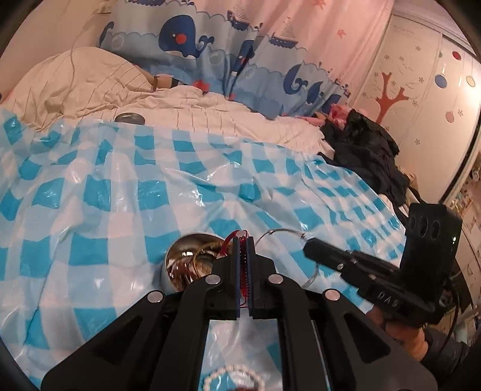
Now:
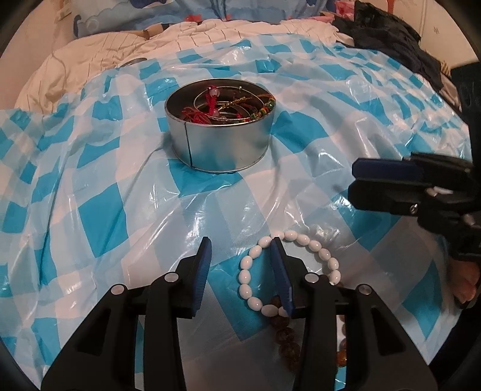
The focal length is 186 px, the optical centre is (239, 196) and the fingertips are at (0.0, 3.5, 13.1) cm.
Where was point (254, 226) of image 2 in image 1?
[216, 360]
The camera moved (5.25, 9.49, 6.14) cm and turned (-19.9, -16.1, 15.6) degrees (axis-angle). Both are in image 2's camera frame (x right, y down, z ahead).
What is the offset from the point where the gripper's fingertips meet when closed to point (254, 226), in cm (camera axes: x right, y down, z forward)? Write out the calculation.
Match in image 1: (216, 360)
Lens distortion: too large to triangulate
Depth ~ 12.6 cm
Right of the camera = (x - centre x) * depth / focal length = (254 - 239) * 12.6 / 186 = 1.0 cm
Down from the camera = (y - centre y) * depth / focal length = (226 - 196) * 12.6 / 186 = 2.0 cm
Offset = (right, down, depth) - fingertips = (1.0, 2.0, 12.6) - (0.0, 3.5, 13.1) = (1.0, -1.5, -0.5) cm
Between the fingers? maybe
